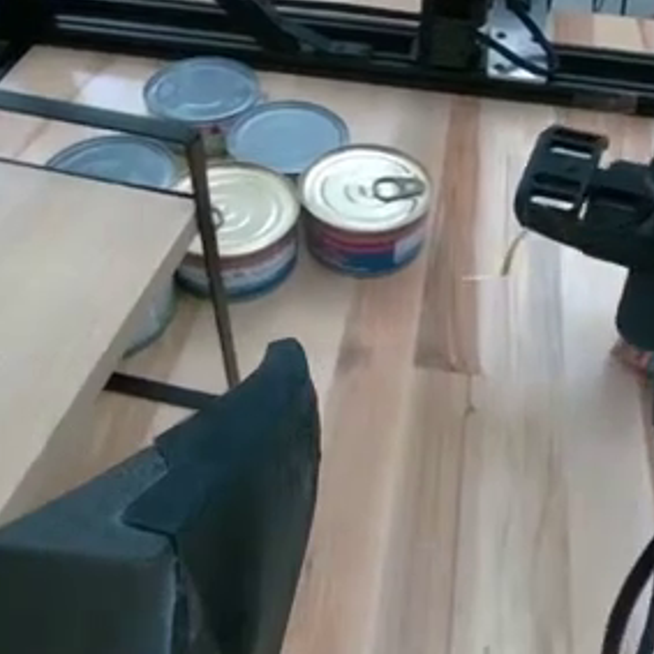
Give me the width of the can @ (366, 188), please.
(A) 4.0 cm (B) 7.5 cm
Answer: B
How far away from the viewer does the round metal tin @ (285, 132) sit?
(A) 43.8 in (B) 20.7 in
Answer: B
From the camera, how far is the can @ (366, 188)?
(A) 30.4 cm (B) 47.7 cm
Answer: B
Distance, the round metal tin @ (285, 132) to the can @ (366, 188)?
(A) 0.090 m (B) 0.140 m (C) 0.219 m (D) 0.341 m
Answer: A
